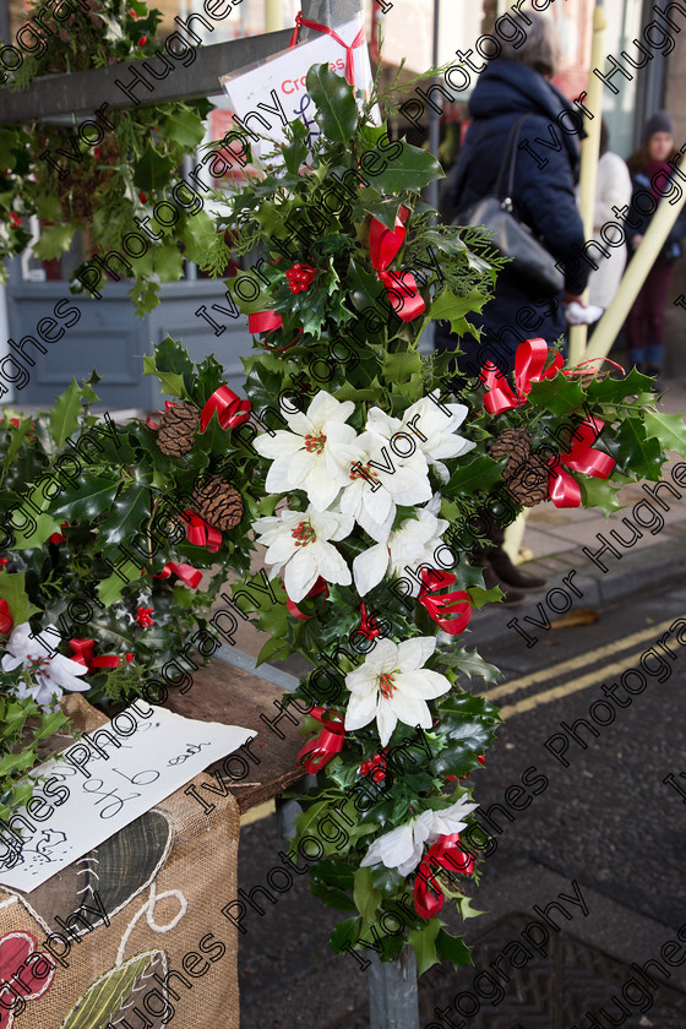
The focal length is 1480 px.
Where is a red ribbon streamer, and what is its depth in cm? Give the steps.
Position in the image: (384, 259)
Endpoints: (377, 218), (410, 320)
Size in the image = sqrt((410 - 377)^2 + (320 - 218)^2) = 107 px
True size ≈ 8.8 cm
Depth = focal length * true size / size in the image = 1480 * 8.8 / 107 = 121.7 cm
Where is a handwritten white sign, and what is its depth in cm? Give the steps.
Position in the image: (289, 87)
Endpoints: (234, 124), (364, 43)
Size in the image = sqrt((364 - 234)^2 + (124 - 43)^2) = 153 px
True size ≈ 13.1 cm
Depth = focal length * true size / size in the image = 1480 * 13.1 / 153 = 126.7 cm
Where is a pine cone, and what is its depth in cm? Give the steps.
Position in the image: (521, 467)
Endpoints: (505, 429), (535, 504)
Size in the image = sqrt((535 - 505)^2 + (504 - 429)^2) = 81 px
True size ≈ 6.8 cm
Depth = focal length * true size / size in the image = 1480 * 6.8 / 81 = 124.2 cm
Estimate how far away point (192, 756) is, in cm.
132.9
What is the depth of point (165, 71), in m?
1.41
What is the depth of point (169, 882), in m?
1.24
